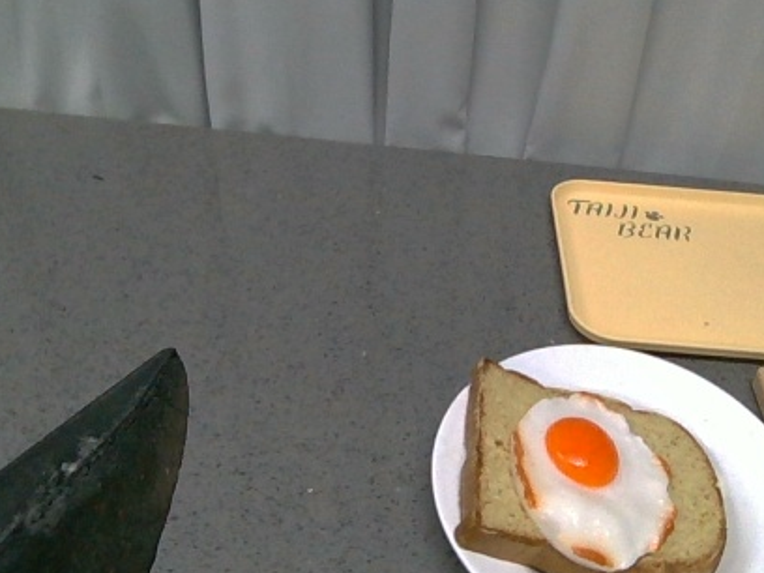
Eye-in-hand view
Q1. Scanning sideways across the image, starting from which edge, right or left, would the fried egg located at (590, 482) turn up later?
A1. Left

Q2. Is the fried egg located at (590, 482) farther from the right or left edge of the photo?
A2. Left

